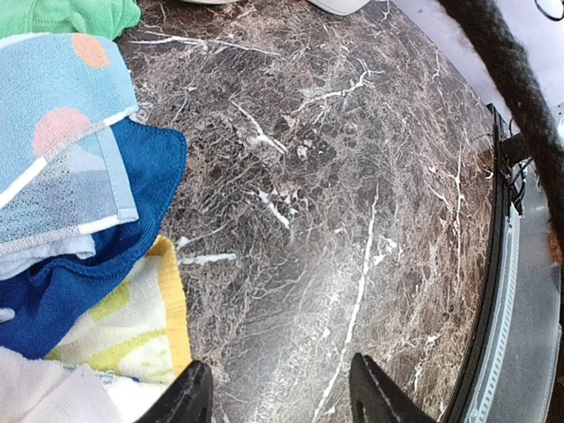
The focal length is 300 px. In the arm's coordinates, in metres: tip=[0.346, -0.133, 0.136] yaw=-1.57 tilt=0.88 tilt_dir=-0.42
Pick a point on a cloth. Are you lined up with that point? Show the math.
Cloth: pixel (55, 291)
Where the gripper would land if lowered vertically: (204, 346)
Offset right in the picture ≈ -0.098 m
Offset up in the picture ≈ 0.026 m
Picture right, in the arm's axes = (cos(yaw), sin(yaw)) = (cos(-1.57), sin(-1.57)) = (0.001, -1.000)
Picture up, in the arm's axes = (-sin(yaw), cos(yaw)) = (1.000, 0.001)
Move = offset right × picture right + offset up × picture up = -0.098 × (0.001, -1.000) + 0.026 × (1.000, 0.001) = (0.026, 0.098) m
Goal = tip + move = (0.346, -0.133) + (0.026, 0.098) = (0.372, -0.035) m
Distance to move = √(0.026² + 0.098²) = 0.101 m
Lined up (within 0.02 m)? 0.101 ≥ 0.02, so no
